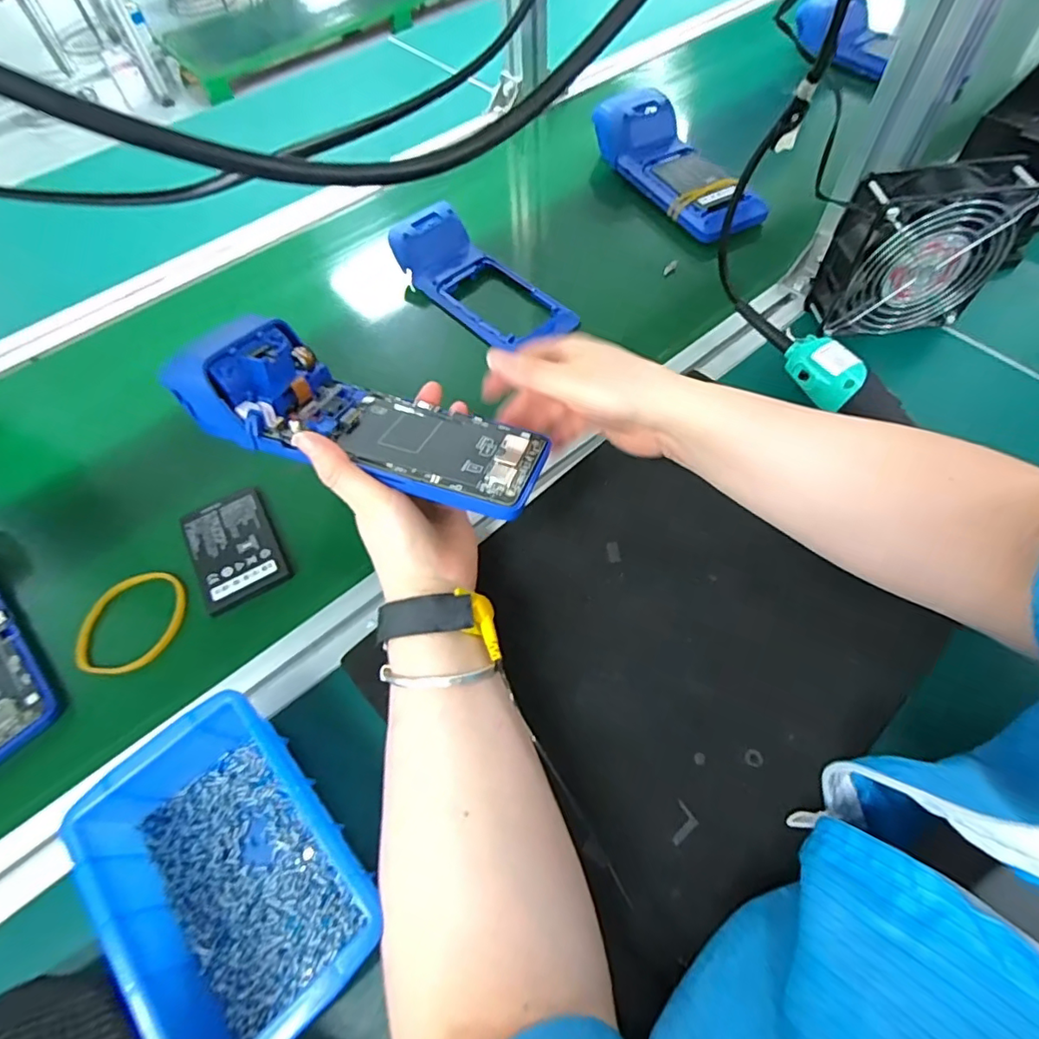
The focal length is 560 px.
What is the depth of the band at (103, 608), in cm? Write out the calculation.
Endpoints: (82, 672), (178, 577)
Physical span ≈ 9.3 cm
Span in pixels = √((178 − 82)² + (672 − 577)²) = 135 px
Distance = focal length × physical span ÷ span in pixels = 560 × 9.3 ÷ 135 = 38.6 cm
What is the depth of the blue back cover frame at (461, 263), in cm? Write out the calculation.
Endpoints: (410, 216), (549, 336)
Physical span ≈ 17.5 cm
Span in pixels = √((549 − 410)² + (336 − 216)²) = 184 px
Distance = focal length × physical span ÷ span in pixels = 560 × 17.5 ÷ 184 = 53.3 cm
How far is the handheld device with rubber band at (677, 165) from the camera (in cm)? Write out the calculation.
Endpoints: (612, 97), (738, 232)
Physical span ≈ 19.4 cm
Span in pixels = √((738 − 612)² + (232 − 97)²) = 185 px
Distance = focal length × physical span ÷ span in pixels = 560 × 19.4 ÷ 185 = 58.7 cm
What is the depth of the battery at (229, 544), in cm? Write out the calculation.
Endpoints: (214, 503), (254, 596)
Physical span ≈ 7.4 cm
Span in pixels = √((254 − 214)² + (596 − 503)²) = 101 px
Distance = focal length × physical span ÷ span in pixels = 560 × 7.4 ÷ 101 = 41.0 cm
